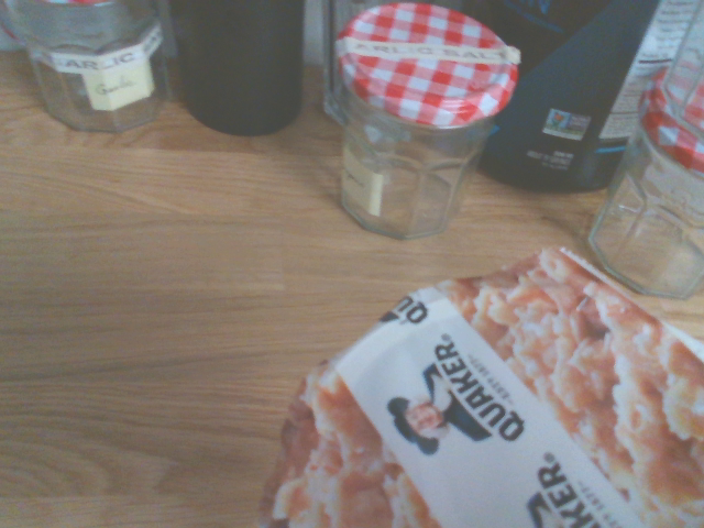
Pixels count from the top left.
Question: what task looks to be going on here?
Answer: It's not clear from one frame, but it may be handling or sorting food items and containers on a counter.

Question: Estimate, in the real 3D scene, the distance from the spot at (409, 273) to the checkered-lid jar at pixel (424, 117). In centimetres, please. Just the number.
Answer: 9.1

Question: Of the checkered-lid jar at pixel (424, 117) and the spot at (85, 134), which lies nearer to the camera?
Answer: checkered-lid jar at pixel (424, 117)

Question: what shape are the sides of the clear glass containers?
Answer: Faceted, with flat panels

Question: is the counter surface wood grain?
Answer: Yes, it has a visible wood grain.

